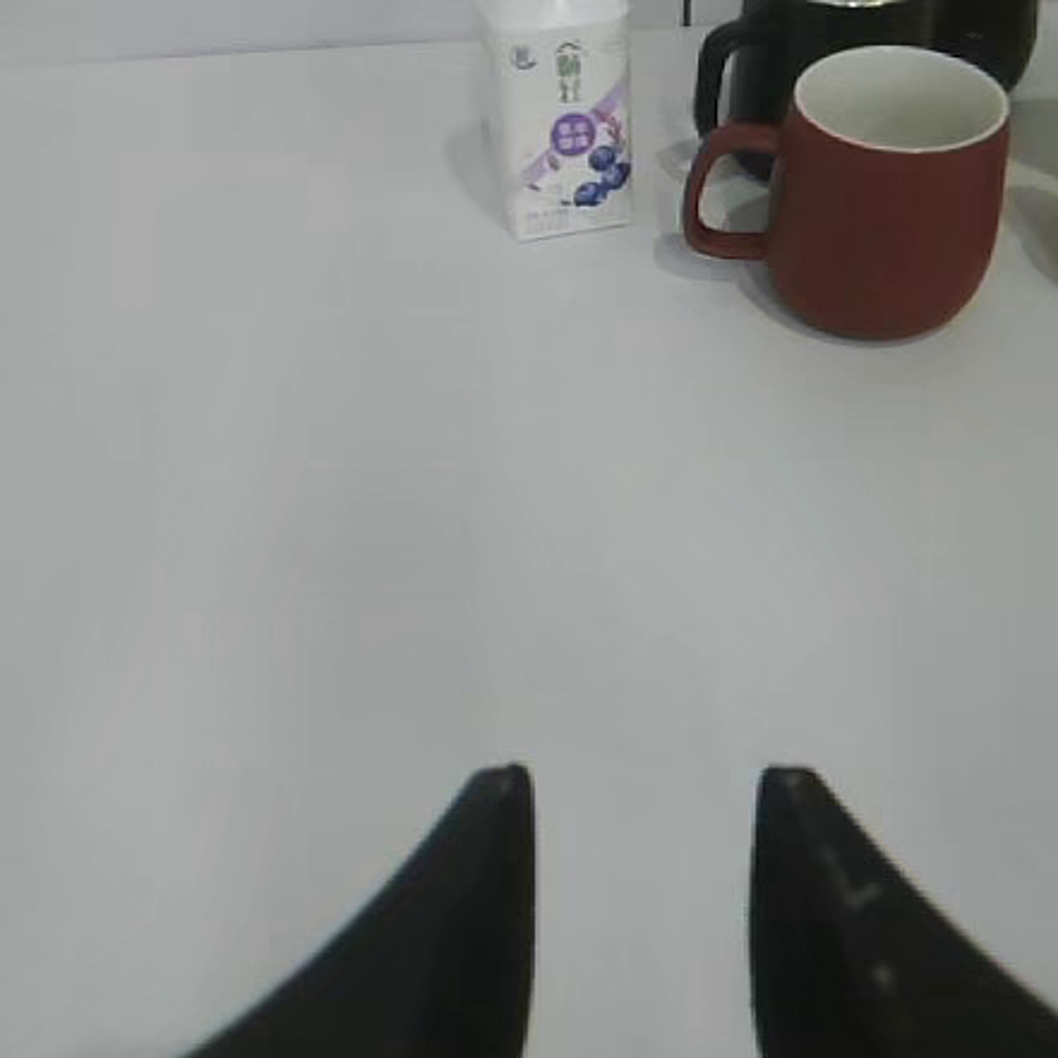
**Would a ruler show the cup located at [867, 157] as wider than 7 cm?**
yes

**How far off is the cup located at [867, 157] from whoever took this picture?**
~40.9 cm

